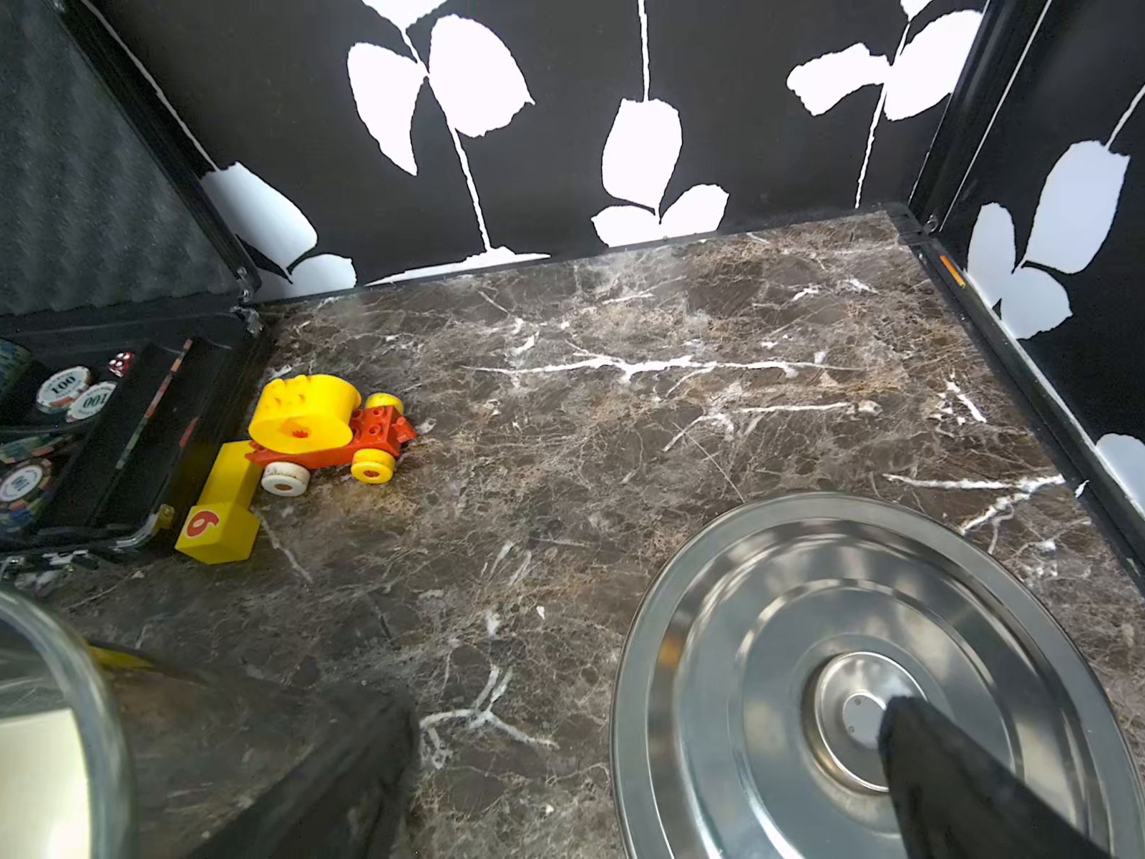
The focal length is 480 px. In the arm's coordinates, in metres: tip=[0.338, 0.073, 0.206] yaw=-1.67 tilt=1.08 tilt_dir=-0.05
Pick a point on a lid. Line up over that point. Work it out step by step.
Lid: pixel (828, 603)
Where the gripper would land: (677, 770)
Error right in the picture ≈ 0.090 m
Error up in the picture ≈ 0.075 m
Picture right, in the arm's axes = (cos(yaw), sin(yaw)) = (cos(-1.67), sin(-1.67)) = (-0.099, -0.995)
Picture up, in the arm's axes = (-sin(yaw), cos(yaw)) = (0.995, -0.099)
Move = error right × picture right + error up × picture up = 0.090 × (-0.099, -0.995) + 0.075 × (0.995, -0.099) = (0.066, -0.097) m
Goal = tip + move = (0.338, 0.073) + (0.066, -0.097) = (0.404, -0.024) m
Length of the move = √(0.066² + (-0.097)²) = 0.117 m
Lined up to begin with (within 0.02 m)? 0.117 ≥ 0.02, so no
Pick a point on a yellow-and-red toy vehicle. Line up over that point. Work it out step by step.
Yellow-and-red toy vehicle: pixel (312, 427)
Where the gripper would land: (677, 770)
Error right in the picture ≈ -0.237 m
Error up in the picture ≈ 0.178 m
Picture right, in the arm's axes = (cos(yaw), sin(yaw)) = (cos(-1.67), sin(-1.67)) = (-0.099, -0.995)
Picture up, in the arm's axes = (-sin(yaw), cos(yaw)) = (0.995, -0.099)
Move = error right × picture right + error up × picture up = -0.237 × (-0.099, -0.995) + 0.178 × (0.995, -0.099) = (0.201, 0.218) m
Goal = tip + move = (0.338, 0.073) + (0.201, 0.218) = (0.539, 0.291) m
Length of the move = √(0.201² + 0.218²) = 0.297 m
Lined up to begin with (within 0.02 m)? 0.297 ≥ 0.02, so no
